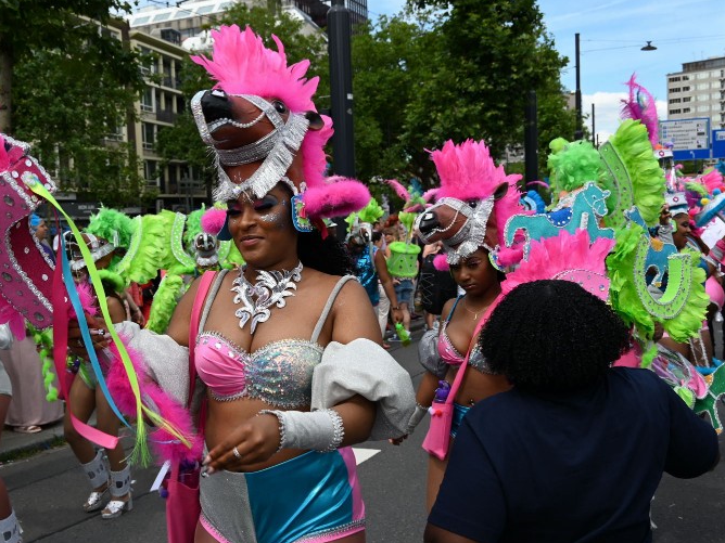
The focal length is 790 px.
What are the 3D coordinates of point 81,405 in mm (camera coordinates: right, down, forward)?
(-1968, 946, 5397)

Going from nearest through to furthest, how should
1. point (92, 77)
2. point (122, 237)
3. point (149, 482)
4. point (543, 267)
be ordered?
1. point (543, 267)
2. point (149, 482)
3. point (122, 237)
4. point (92, 77)

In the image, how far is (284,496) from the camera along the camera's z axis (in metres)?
2.16

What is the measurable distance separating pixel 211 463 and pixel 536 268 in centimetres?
157

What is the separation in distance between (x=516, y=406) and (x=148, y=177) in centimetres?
5283

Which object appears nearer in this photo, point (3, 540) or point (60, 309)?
point (60, 309)

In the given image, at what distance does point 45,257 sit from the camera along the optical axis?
2.32 m

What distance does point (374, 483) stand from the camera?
5.52 metres

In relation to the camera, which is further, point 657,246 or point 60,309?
point 657,246

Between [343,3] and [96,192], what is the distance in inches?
881

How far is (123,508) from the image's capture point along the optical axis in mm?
5182

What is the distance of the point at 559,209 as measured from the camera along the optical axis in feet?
12.3

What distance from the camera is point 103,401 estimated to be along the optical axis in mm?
5178

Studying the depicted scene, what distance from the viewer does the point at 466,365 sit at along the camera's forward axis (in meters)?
3.29

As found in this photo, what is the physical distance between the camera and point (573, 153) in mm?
4306

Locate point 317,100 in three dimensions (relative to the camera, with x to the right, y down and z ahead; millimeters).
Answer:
(-1294, -4878, 22485)

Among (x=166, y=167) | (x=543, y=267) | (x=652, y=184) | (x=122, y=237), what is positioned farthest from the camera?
(x=166, y=167)

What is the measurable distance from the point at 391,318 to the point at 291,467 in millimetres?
10767

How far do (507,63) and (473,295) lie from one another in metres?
11.0

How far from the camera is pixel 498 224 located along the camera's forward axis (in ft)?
12.3

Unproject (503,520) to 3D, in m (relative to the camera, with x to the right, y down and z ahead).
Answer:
(0.31, 0.55, 1.79)

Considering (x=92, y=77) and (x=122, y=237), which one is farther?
(x=92, y=77)

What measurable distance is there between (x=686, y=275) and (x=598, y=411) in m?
2.48
